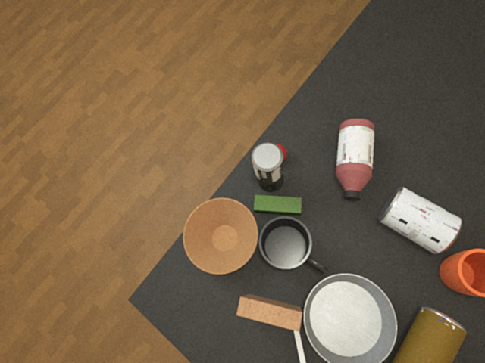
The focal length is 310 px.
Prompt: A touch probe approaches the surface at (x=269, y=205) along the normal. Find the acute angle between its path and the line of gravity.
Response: 0°.

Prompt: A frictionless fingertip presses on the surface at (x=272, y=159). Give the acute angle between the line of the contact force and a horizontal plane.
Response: 90°.

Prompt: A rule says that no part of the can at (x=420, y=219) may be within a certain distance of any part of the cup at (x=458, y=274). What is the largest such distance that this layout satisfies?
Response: 1.5 cm.

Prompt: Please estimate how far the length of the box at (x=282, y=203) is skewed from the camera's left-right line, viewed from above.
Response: 6°.

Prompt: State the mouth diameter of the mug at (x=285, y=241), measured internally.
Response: 8.1 cm.

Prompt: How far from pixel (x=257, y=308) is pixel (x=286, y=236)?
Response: 17.1 cm.

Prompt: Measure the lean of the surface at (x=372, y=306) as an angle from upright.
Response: 89°.

